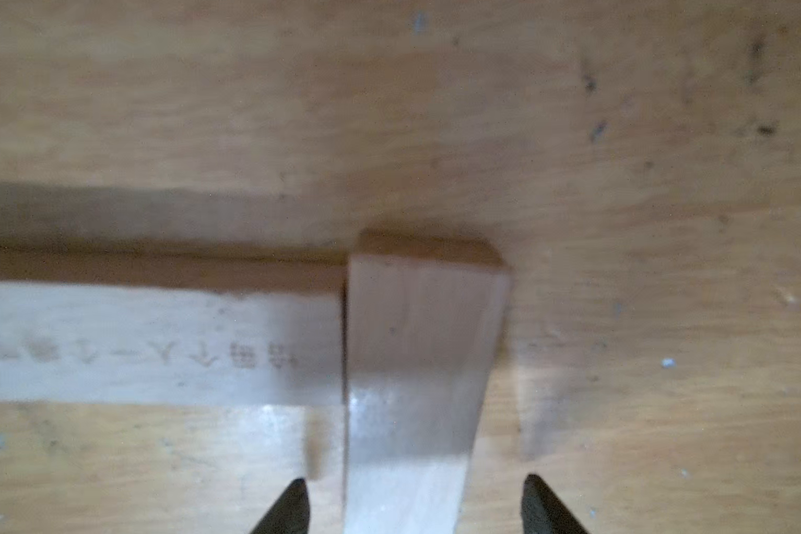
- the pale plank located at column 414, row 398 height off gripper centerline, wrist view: up 4 centimetres
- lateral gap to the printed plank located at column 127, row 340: left 5 centimetres
